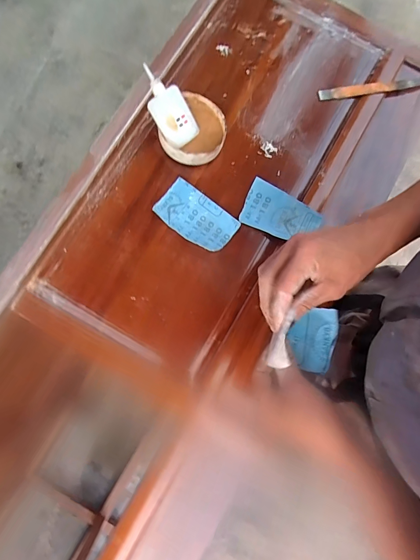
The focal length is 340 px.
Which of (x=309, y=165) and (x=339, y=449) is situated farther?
(x=309, y=165)

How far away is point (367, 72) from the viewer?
0.562 meters

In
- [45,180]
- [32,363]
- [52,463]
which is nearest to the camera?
[32,363]

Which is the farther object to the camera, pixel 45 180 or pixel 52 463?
pixel 45 180

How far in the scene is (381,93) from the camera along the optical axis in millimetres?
554

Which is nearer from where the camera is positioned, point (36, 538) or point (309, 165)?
point (309, 165)

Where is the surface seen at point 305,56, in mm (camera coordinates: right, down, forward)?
(162, -377, 568)

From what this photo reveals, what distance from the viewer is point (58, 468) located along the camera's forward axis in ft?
4.064

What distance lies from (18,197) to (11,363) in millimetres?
928

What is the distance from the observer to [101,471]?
1309mm

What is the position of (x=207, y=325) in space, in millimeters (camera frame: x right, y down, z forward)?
(-3, 64, 478)

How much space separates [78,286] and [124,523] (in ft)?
1.034

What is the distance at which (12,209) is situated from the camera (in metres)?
1.621

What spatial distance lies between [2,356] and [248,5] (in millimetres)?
1079

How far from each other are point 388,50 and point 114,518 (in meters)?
1.551

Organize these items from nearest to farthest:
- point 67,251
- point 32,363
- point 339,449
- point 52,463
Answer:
point 339,449 < point 67,251 < point 32,363 < point 52,463

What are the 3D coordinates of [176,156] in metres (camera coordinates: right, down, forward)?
(-0.049, -0.181, 0.494)

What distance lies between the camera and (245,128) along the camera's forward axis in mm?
532

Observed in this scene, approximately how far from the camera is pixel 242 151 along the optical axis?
20.54 inches

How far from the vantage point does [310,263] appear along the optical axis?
32.5cm

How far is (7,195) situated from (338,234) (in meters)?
1.697

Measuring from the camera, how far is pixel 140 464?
1304 mm

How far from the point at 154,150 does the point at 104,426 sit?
1.140 m
